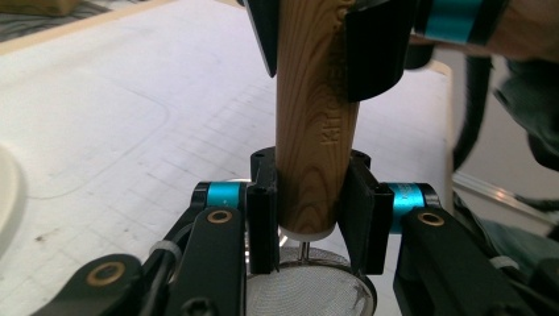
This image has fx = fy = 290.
Depth reading at pixel 228,195? No need to be exact. Spell it out. Eighty-one millimetres.
the depth at pixel 443,183? No need to be exact. Spell it out. Two hundred eighty-one millimetres.
When you look at this photo, can you tell me which of the two, pixel 376,91 or pixel 451,195, is positioned farther away from the camera that took it? Pixel 451,195.
